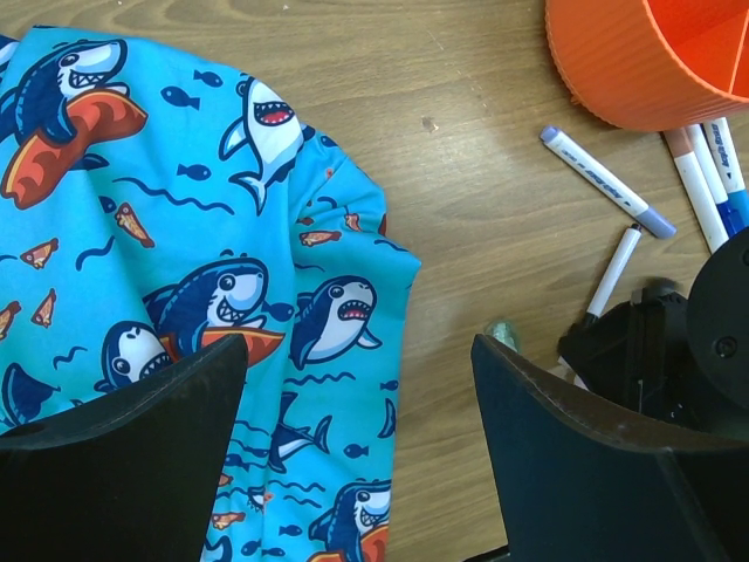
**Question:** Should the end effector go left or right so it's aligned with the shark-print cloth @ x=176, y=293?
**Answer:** Going by the photo, left.

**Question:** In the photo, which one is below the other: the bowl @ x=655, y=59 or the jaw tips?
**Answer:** The jaw tips appear below the bowl @ x=655, y=59 in the photo.

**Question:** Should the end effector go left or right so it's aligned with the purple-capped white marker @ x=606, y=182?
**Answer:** Going by the photo, right.

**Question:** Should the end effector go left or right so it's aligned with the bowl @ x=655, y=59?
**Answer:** Going by the photo, right.

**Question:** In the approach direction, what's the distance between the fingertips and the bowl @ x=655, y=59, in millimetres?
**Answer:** Looks like 148 millimetres.

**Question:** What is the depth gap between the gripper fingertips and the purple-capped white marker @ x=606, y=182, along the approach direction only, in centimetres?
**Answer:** Around 17.2 centimetres to go.

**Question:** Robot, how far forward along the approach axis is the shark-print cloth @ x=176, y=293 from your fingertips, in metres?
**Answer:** 0.067 metres along the approach axis.

